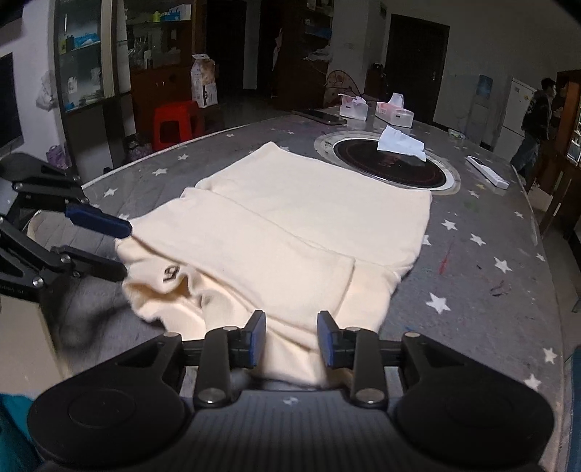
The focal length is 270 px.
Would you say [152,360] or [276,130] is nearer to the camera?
[152,360]

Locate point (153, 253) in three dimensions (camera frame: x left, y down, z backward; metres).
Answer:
(0.124, 0.002, -0.222)

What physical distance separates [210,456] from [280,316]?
15.0cm

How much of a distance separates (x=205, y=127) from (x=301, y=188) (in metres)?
2.15

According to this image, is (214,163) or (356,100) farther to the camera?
(356,100)

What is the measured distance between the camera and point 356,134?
0.61m

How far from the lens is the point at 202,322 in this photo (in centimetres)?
18.3

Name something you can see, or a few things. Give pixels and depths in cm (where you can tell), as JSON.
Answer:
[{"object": "round hob", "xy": [390, 163], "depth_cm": 48.3}, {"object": "cream garment", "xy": [291, 225]}, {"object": "starred worktop", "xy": [490, 254], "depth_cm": 28.2}]

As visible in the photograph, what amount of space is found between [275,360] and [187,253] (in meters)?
0.12

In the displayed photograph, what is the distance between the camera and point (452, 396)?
0.05 metres

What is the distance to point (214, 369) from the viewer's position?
0.222 feet

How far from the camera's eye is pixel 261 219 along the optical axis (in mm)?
262

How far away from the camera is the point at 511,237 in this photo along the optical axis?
1.048 feet

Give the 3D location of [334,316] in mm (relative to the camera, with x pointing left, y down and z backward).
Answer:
(-32, 47, -190)

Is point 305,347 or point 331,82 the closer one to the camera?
point 305,347

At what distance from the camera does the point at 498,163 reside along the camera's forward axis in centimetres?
65.7

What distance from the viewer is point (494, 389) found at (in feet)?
0.15

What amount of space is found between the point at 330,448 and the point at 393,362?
0.06 meters
